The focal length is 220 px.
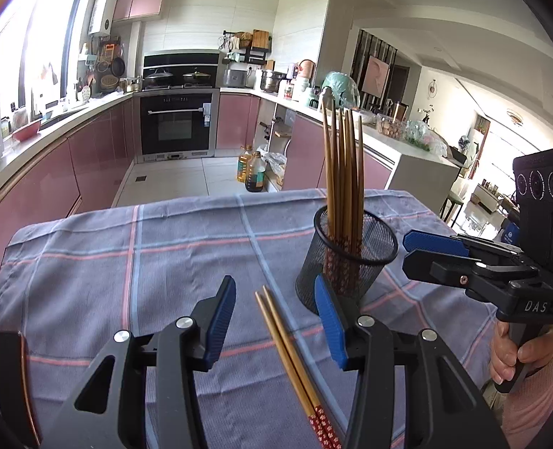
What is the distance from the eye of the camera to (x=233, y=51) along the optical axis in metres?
2.009

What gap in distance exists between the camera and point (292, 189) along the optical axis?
1.472 metres

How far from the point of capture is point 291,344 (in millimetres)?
191

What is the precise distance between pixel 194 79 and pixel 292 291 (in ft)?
7.788

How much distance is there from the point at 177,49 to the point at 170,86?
22.75 inches

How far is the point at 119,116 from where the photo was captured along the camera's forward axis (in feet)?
4.406

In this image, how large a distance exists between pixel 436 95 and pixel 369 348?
566.3 centimetres

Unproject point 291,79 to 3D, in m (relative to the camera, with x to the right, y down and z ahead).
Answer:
(0.134, -1.294, 1.668)

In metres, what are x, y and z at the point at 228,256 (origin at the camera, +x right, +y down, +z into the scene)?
(-0.062, 0.040, 0.276)

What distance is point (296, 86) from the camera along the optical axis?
1575 millimetres

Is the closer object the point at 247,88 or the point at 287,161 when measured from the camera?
the point at 287,161

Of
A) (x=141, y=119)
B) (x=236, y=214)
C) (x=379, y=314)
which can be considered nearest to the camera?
(x=379, y=314)

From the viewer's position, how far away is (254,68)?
2.256 metres

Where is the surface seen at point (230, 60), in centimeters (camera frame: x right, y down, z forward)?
(-55.3, -198.3, 207.7)

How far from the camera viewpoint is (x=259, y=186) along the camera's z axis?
6.134ft

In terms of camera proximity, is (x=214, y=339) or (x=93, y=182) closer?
(x=214, y=339)

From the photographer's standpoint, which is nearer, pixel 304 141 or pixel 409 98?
pixel 304 141

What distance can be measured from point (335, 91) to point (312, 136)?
2.048 ft

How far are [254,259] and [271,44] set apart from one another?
2945mm

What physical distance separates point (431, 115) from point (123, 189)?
5.629 meters

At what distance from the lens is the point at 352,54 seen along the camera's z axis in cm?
250.5

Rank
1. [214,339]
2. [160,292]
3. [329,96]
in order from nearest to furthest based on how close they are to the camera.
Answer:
[214,339]
[160,292]
[329,96]

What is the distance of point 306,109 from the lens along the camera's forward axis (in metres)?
1.135
